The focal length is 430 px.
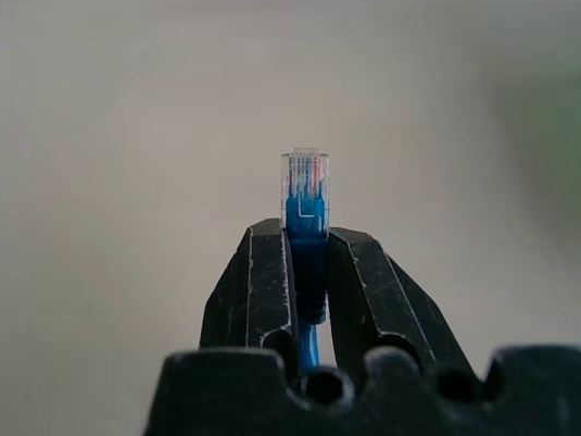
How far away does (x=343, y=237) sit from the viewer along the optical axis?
0.291 ft

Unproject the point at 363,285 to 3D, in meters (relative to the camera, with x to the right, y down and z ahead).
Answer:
(0.012, 0.011, 0.070)

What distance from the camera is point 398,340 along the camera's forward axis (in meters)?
0.06

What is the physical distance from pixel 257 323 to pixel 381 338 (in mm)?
18

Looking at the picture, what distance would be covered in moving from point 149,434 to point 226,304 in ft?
0.07

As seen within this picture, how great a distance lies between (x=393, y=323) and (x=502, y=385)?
0.02 metres

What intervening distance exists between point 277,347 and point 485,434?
28 millimetres

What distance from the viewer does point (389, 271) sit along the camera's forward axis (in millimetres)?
75

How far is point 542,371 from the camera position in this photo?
5.8 cm

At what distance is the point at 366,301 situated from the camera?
67mm

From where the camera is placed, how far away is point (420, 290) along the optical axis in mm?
72

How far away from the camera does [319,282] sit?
9.3 cm

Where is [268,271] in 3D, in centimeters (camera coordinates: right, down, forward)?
(-0.4, 0.9, 7.2)

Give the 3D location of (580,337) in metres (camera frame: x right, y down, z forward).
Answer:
(0.097, 0.040, 0.145)

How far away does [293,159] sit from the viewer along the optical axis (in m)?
0.10

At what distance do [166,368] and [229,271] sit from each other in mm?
23

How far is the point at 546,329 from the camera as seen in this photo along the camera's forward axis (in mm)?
146
